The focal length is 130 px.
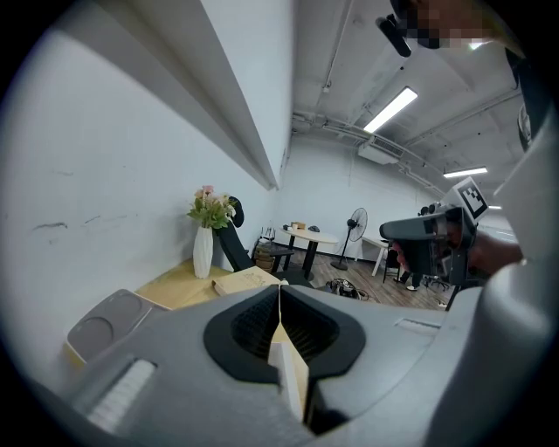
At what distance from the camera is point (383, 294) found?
1918mm

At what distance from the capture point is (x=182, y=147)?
0.388 m

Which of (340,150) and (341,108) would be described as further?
(340,150)

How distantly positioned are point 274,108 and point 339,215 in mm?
3446

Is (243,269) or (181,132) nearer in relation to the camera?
(181,132)

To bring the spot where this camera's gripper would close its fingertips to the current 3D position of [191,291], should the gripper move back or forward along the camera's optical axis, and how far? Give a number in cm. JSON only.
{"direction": "forward", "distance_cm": 27.5}

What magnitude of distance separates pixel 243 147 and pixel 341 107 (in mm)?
2773

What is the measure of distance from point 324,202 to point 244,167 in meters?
3.105

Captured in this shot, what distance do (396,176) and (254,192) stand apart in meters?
4.842

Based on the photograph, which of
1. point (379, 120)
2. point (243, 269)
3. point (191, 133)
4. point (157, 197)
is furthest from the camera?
point (379, 120)

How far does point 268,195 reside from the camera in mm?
2800

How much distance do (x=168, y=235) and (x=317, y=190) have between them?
375.9cm

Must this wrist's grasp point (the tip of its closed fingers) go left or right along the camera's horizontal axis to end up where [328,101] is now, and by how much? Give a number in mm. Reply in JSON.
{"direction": "right", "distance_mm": 1027}

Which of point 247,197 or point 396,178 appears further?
point 396,178

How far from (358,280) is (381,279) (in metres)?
0.759

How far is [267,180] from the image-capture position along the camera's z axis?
237.5 centimetres

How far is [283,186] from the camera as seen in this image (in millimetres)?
3751

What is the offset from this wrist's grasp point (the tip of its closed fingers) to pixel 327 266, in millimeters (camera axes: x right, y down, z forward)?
(1166, 1099, 2933)

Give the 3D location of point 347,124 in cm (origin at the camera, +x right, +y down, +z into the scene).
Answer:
(162.9, -231.6, 254.9)

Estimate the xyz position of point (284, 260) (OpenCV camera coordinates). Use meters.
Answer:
(0.105, 0.904, 2.856)

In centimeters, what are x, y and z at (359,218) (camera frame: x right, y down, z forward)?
(193.6, -3.7, 290.5)

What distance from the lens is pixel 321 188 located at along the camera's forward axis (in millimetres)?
3711

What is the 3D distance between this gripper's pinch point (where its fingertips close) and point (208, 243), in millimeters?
449

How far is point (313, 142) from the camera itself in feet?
11.880

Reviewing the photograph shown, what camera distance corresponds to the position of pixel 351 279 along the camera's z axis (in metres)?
2.471

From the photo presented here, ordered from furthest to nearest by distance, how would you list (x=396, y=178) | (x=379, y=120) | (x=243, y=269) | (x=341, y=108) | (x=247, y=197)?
(x=396, y=178)
(x=341, y=108)
(x=379, y=120)
(x=247, y=197)
(x=243, y=269)

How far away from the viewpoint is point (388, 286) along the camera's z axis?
7.282 ft
